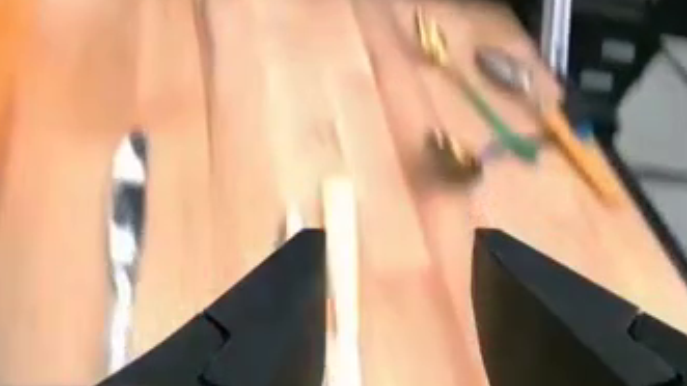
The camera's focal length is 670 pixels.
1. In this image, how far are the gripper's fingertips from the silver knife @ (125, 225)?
11 inches
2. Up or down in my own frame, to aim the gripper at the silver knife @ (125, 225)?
down
